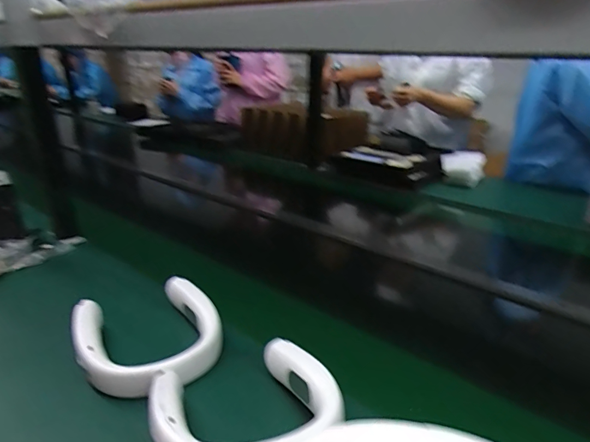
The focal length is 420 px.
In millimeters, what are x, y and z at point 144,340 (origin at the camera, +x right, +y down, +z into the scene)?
(-239, 191, 658)

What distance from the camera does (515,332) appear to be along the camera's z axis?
1787 millimetres

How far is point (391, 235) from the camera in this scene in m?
1.835

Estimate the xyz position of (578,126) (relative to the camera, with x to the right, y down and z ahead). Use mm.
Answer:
(874, -291, 1281)

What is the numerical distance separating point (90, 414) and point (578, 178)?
1.490 m

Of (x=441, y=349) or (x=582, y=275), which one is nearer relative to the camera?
(x=582, y=275)

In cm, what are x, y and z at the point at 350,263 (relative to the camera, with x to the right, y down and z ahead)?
(24.7, 19.1, 185.3)

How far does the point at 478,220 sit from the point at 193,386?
117.7 centimetres

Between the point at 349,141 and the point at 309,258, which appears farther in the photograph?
the point at 309,258

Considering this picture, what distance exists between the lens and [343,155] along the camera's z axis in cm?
152.1

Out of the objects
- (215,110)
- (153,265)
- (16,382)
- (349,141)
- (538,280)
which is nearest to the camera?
(16,382)

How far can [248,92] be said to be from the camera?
2.398 metres

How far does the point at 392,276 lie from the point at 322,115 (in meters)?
0.786

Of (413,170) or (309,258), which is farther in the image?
(309,258)

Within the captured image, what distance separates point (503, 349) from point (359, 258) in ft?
2.480

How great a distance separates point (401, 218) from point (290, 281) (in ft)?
1.878

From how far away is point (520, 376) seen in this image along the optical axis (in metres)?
1.730

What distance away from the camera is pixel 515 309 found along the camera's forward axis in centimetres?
167.3

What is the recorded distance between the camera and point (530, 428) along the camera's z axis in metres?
0.655

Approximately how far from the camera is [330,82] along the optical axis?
244.9 cm

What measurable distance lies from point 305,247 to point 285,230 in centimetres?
11.3

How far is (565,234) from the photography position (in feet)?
3.853

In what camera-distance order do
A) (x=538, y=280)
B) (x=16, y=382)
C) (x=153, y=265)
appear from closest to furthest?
(x=16, y=382) → (x=153, y=265) → (x=538, y=280)
